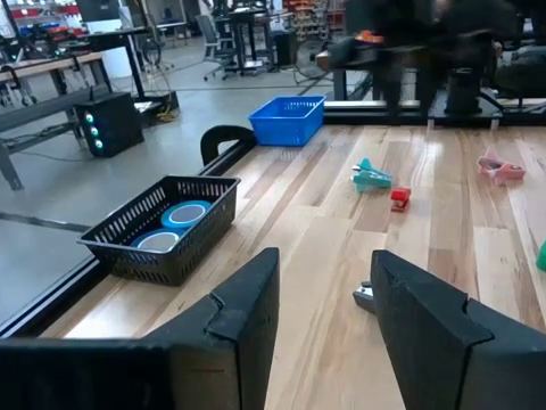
Operator: The spot at (1,320): more than 3 m from the lens or not?
Robot: no
Operator: is the spot at (106,85) further away than 6 m from cam
Robot: no
Operator: How much further from the camera does the spot at (300,43) appear to be than the spot at (256,116) (metres)?
Robot: 4.43
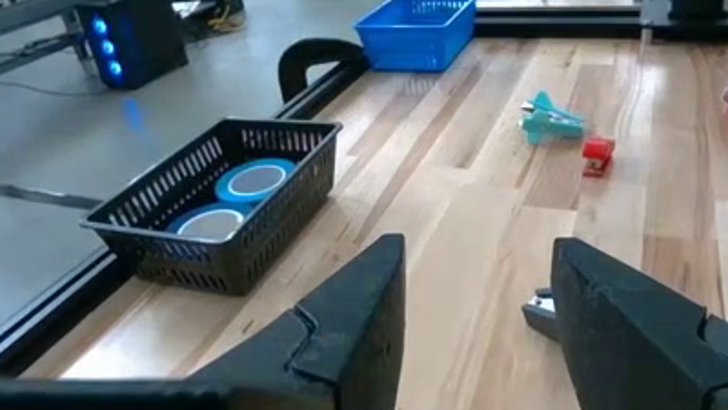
Operator: The spot at (193,13): more than 2 m from the lens or not?
Robot: yes
Operator: is the spot at (51,235) further away than 4 m from cam
Robot: no
Operator: How much further from the camera does the spot at (79,135) appear to be than the spot at (397,310) (metres)?
Robot: 2.86
